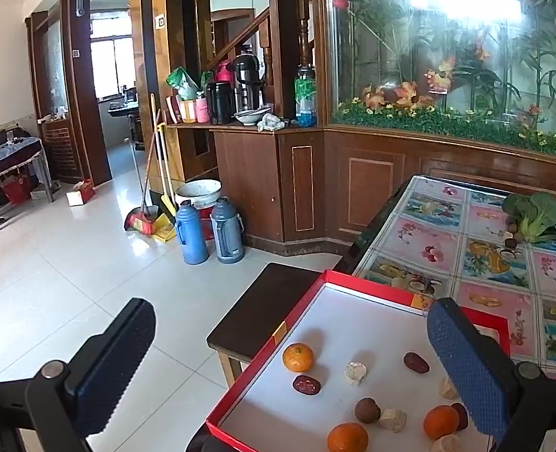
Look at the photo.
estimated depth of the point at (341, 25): 129.9 cm
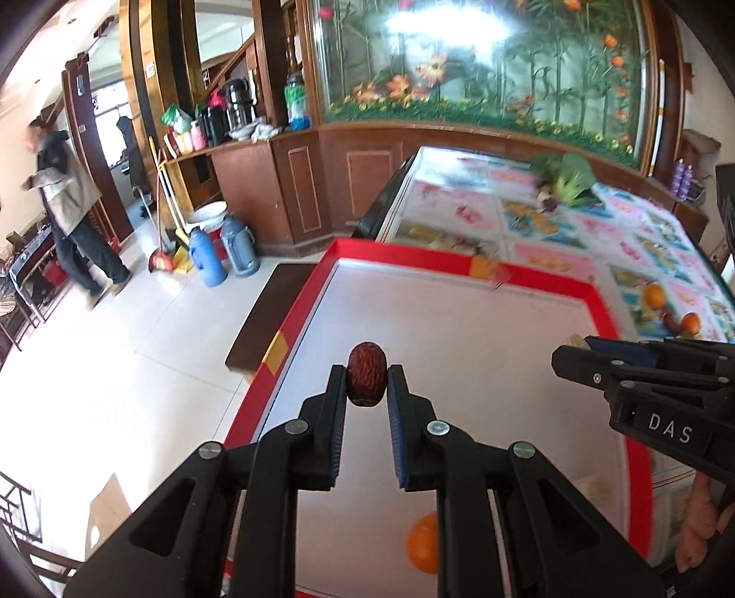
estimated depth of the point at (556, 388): 15.9 cm
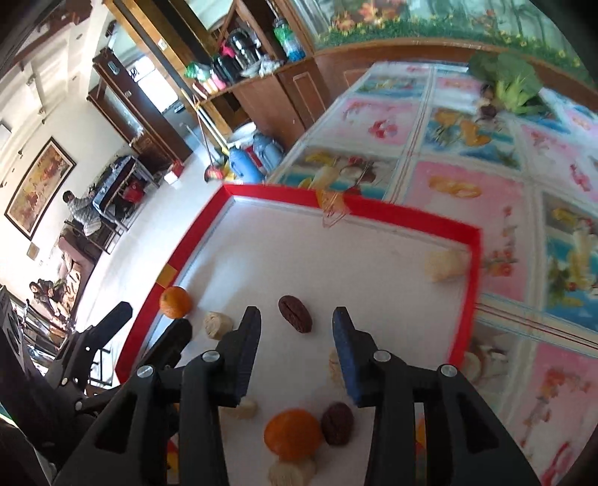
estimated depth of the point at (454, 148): 19.4 cm
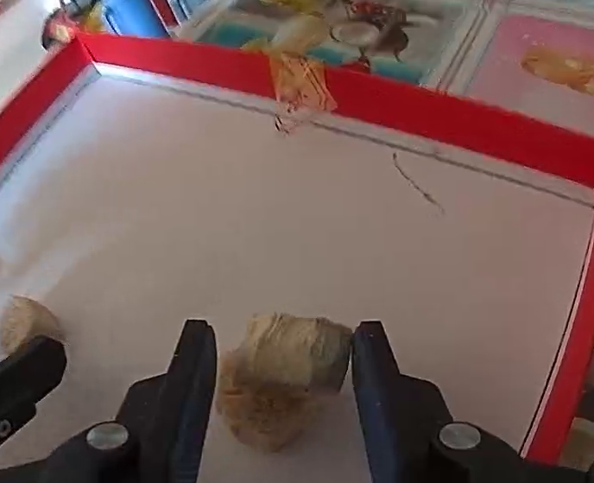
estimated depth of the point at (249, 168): 19.7 cm
